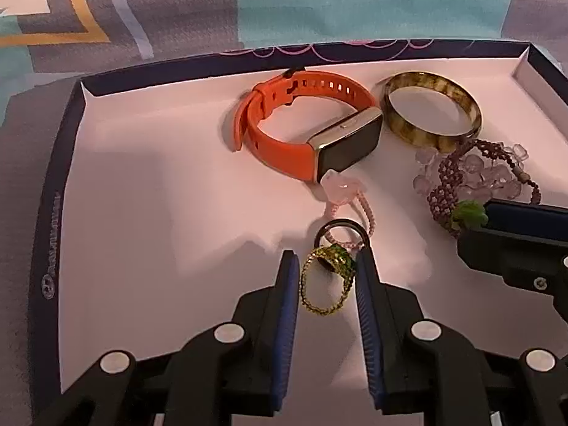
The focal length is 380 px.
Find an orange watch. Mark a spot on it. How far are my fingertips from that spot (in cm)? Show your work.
Where the fingertips would meet: pixel (323, 262), depth: about 13.1 cm
Orange watch: pixel (350, 140), depth: about 16.6 cm
Forward = object depth - fingertip depth = 16.6 - 13.1 = 3.5 cm
Right of the fingertips: about 1.2 cm
Down from the fingertips: about -4.5 cm
Total distance = sqrt(forward^2 + right^2 + down^2) = sqrt(3.5^2 + 1.2^2 + (-4.5)^2) = 5.8 cm
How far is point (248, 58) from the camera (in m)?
0.192
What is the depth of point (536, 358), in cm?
6.5
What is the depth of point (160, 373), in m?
0.070
